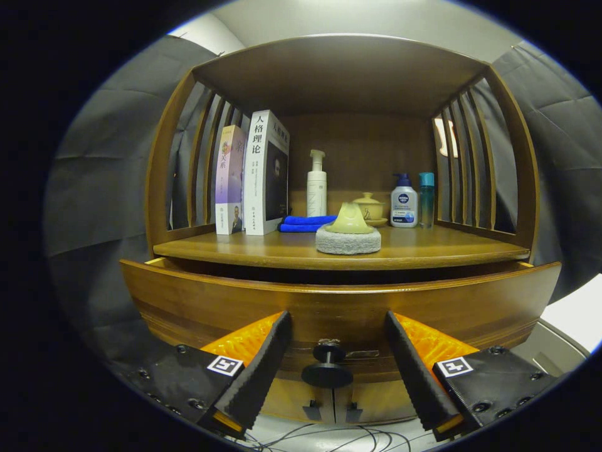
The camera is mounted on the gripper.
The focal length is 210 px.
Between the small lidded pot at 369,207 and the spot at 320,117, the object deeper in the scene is the spot at 320,117.
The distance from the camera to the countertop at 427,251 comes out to 19.6 cm.
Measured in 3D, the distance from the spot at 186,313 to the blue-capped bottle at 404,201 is 44.6 cm.
